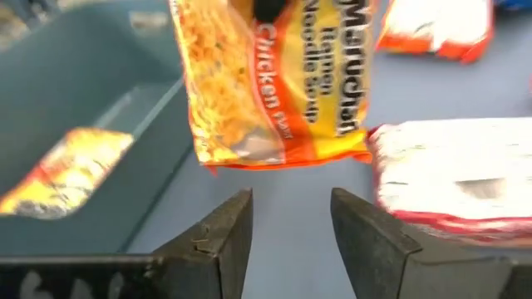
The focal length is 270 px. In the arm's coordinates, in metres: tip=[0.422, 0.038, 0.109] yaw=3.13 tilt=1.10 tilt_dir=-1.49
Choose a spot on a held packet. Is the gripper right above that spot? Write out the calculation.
Held packet: at (274, 75)
Spot straight below the gripper: (311, 280)
Offset right in the image: about -0.004 m
Offset up in the image: about 0.066 m
Image right, in the arm's axes = (cos(yaw), sin(yaw)) = (cos(3.13), sin(3.13)) = (-1.000, 0.012)
Image up, in the arm's axes = (-sin(yaw), cos(yaw)) = (-0.012, -1.000)
Move = offset right * image right + offset up * image up = -0.004 * (-1.000, 0.012) + 0.066 * (-0.012, -1.000) = (0.003, -0.066) m
Goal = tip + move = (0.422, 0.038) + (0.003, -0.066) = (0.425, -0.028) m
Distance to move = sqrt(0.003^2 + (-0.066)^2) = 0.066 m
Lined up (within 0.02 m)? 0.066 >= 0.02, so no
